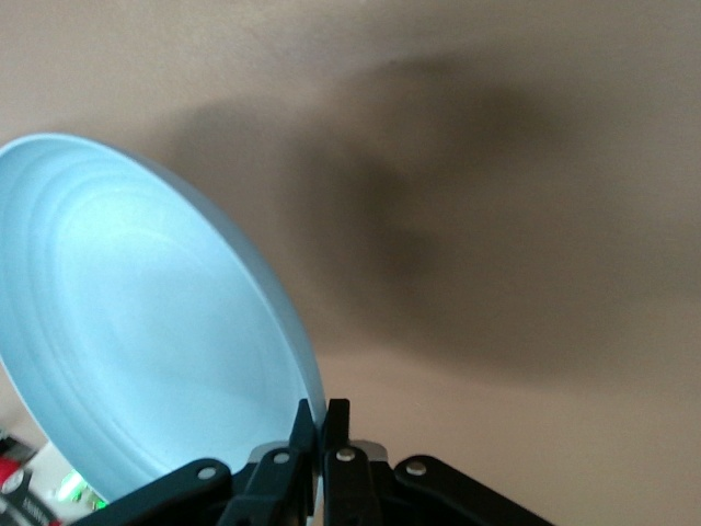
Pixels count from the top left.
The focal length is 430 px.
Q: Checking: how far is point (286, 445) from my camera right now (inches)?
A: 4.9 inches
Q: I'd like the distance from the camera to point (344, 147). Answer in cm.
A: 24.2 centimetres
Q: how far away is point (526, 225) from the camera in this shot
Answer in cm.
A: 21.7 centimetres
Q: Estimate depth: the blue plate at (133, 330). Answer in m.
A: 0.203 metres
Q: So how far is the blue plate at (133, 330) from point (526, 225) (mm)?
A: 202 millimetres
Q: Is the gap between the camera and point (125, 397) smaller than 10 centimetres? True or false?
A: false
